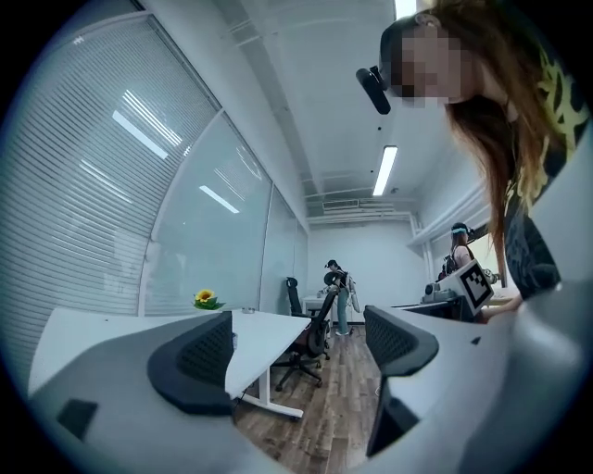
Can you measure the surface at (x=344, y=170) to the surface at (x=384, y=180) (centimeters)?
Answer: 97 centimeters
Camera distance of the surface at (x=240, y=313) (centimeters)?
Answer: 93 centimeters
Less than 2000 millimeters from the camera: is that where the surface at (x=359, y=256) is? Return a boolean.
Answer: false
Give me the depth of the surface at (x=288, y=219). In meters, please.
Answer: 2.44 meters
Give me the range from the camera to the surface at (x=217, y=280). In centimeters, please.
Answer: 90 centimeters
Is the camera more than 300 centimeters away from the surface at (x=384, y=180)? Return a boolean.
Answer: false
